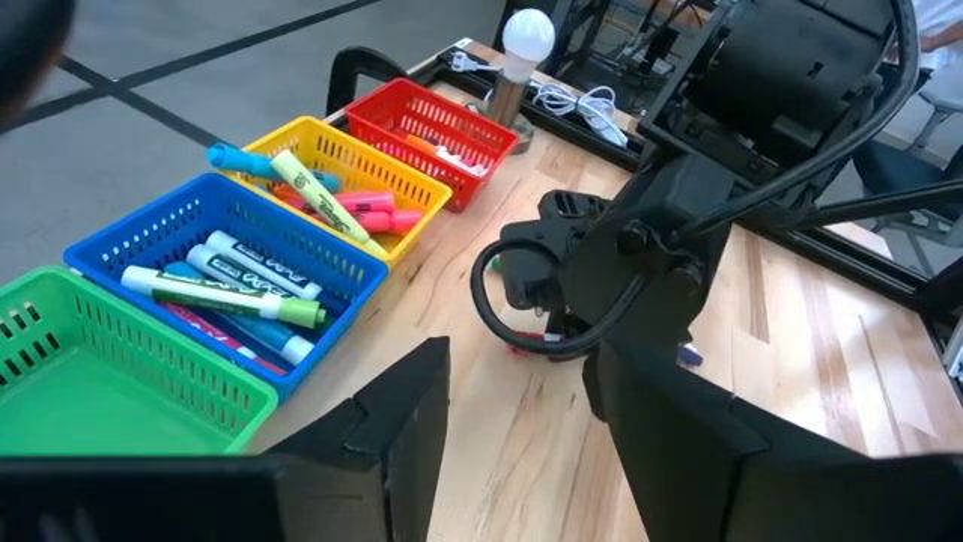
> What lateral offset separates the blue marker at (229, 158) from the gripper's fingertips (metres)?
To line the gripper up with the blue marker at (229, 158), it needs to move 0.194m left.
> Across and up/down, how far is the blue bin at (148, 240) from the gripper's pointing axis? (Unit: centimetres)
The in-plane displacement from the gripper axis to the blue bin at (148, 240) amounts to 23.1cm left and 3.0cm down.
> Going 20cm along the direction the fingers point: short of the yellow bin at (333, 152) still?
yes
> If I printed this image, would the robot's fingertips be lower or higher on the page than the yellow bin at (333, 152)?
In the image, the robot's fingertips appear lower than the yellow bin at (333, 152).
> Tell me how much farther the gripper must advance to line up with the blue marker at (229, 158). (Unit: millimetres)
Along the gripper's pointing direction, the blue marker at (229, 158) lies ahead of the fingertips by 258mm.
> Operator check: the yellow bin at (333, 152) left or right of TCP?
The side of the gripper that the yellow bin at (333, 152) is on is the left.
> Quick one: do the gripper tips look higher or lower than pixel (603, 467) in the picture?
The gripper tips are higher in the picture.
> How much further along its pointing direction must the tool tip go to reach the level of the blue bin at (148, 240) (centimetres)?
For the fingertips to be even with the blue bin at (148, 240), the arm must advance 20.7cm.
